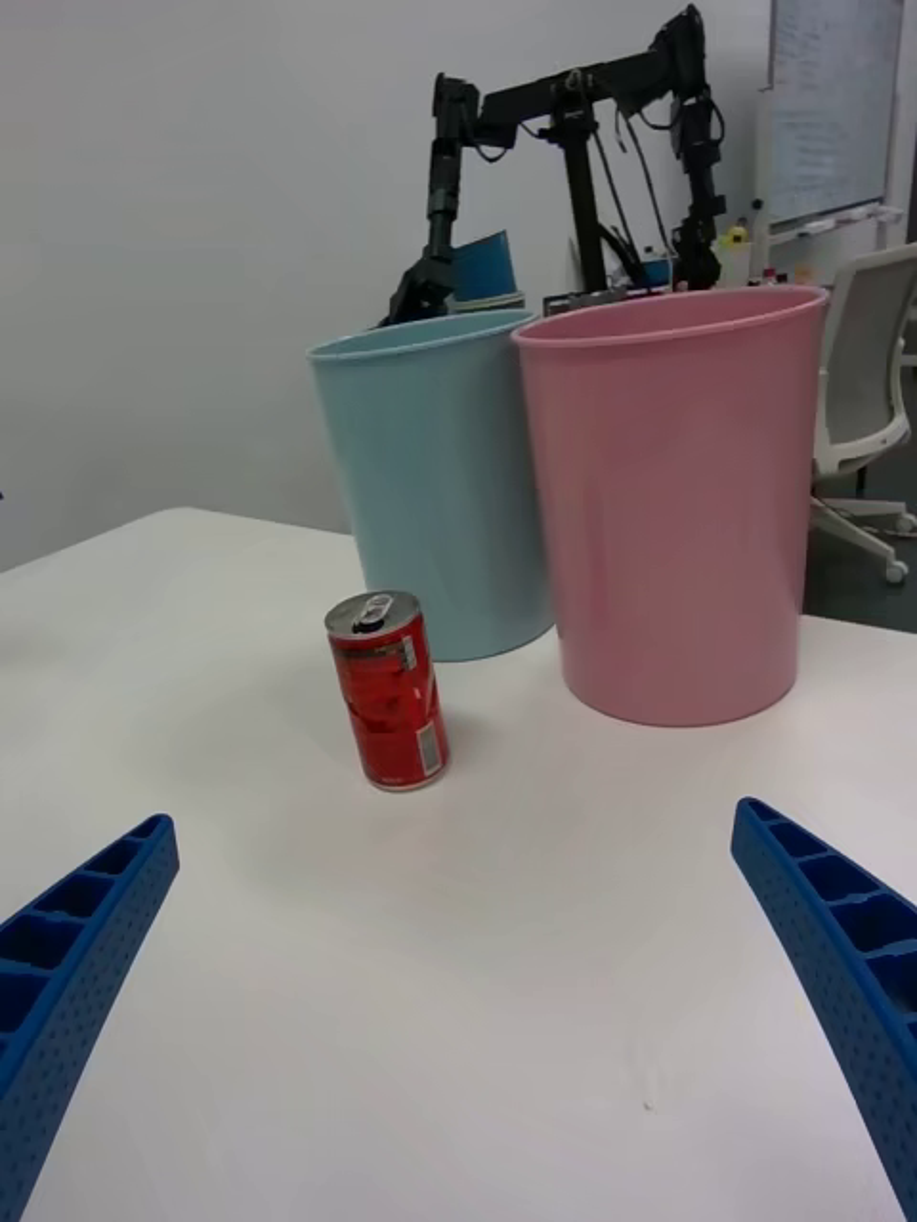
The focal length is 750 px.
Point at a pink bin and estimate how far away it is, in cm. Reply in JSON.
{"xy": [675, 501], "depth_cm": 37.1}
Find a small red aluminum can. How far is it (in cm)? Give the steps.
Position in the image: (390, 690)
Edges: (366, 593), (415, 787)
Size in the image = sqrt((415 - 366)**2 + (787 - 593)**2) = 200 px
Actual size ~ 11.2 cm
Distance = focal length * actual size / size in the image = 750 * 11.2 / 200 = 42.0 cm
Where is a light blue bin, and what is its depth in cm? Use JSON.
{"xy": [434, 485], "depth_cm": 48.5}
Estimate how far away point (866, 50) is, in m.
3.35
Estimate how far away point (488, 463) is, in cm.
48.4
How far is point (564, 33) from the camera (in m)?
2.30
